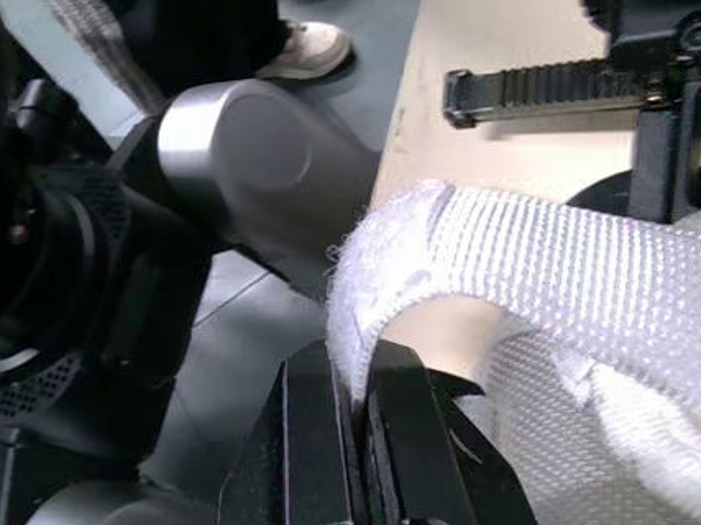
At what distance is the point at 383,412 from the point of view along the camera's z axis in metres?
0.074

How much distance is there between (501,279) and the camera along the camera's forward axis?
0.234 ft

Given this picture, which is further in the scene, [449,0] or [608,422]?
[449,0]

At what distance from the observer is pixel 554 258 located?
0.073m

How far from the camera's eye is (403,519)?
0.061 metres

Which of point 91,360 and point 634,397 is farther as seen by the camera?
point 91,360

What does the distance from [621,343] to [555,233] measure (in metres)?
0.014

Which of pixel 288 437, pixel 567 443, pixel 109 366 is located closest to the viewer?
pixel 288 437

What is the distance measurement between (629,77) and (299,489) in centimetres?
13.0

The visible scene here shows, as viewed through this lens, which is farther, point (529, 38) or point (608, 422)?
point (529, 38)

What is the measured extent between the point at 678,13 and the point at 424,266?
6.9 cm

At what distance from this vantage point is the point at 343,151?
384mm

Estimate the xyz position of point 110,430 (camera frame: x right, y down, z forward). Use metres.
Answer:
(-0.111, 0.078, 0.284)

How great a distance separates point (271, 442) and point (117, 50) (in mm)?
750

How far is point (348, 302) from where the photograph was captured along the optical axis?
80mm

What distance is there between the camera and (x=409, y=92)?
0.212 metres

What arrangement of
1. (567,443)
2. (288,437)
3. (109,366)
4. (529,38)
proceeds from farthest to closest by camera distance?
(109,366) → (529,38) → (567,443) → (288,437)

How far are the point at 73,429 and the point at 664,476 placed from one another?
255mm

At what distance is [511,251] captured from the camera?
7.2 centimetres

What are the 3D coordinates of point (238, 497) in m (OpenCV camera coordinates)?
(-0.012, 0.025, 0.066)

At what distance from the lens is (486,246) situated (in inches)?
2.86

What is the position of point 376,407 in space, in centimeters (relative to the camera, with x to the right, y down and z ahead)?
(0.3, 1.7, 7.5)

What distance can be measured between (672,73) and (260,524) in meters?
0.103
